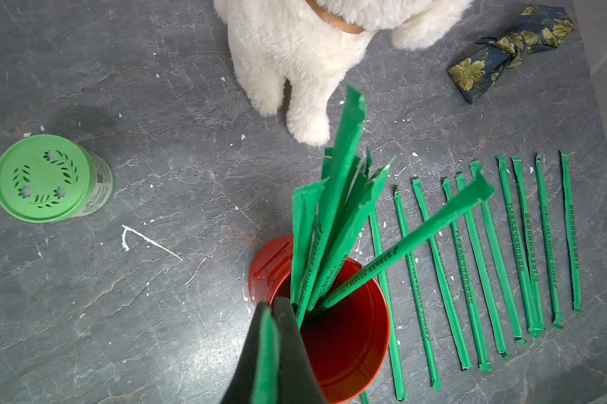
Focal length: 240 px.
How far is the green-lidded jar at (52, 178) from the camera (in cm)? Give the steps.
Physical size ≈ 6.8 cm
Opposite edges: (46, 134), (59, 221)
Size in pixels = √((59 - 46)² + (221 - 134)²) = 88 px
Depth = focal length · physical size / size in pixels = 240 · 6.8 / 88 = 18.5 cm
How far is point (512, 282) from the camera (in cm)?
34.2
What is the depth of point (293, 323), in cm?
7.8
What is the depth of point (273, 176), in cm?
28.6
